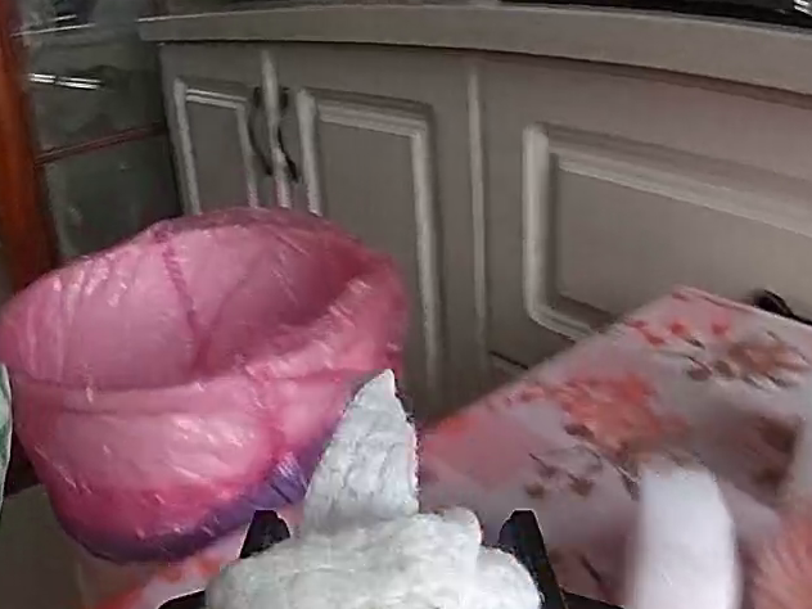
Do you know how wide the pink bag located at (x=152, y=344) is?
218mm
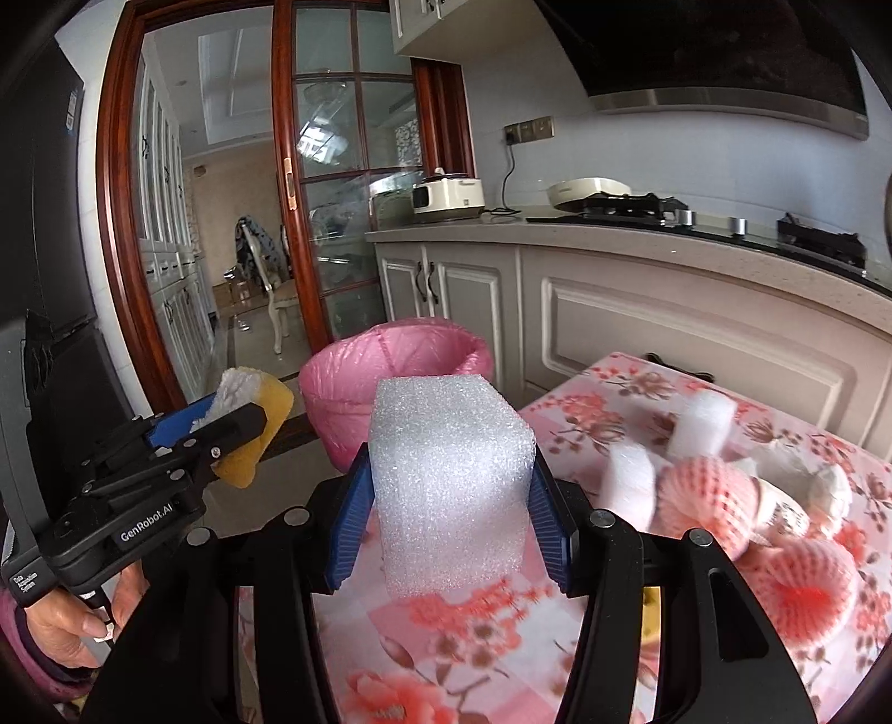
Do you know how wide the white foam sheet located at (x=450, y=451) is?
52mm
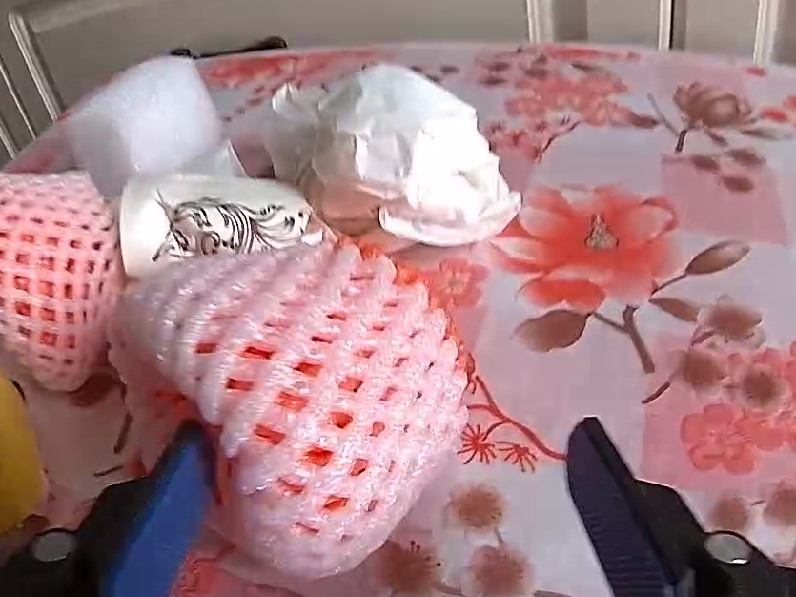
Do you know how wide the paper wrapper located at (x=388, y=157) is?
69mm
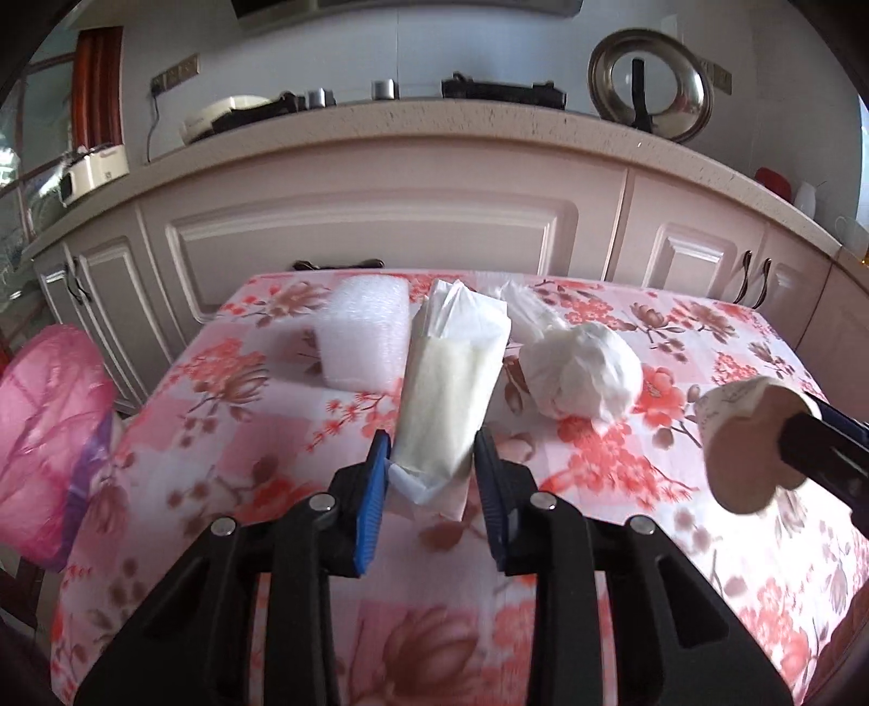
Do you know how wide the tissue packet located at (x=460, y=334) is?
31mm
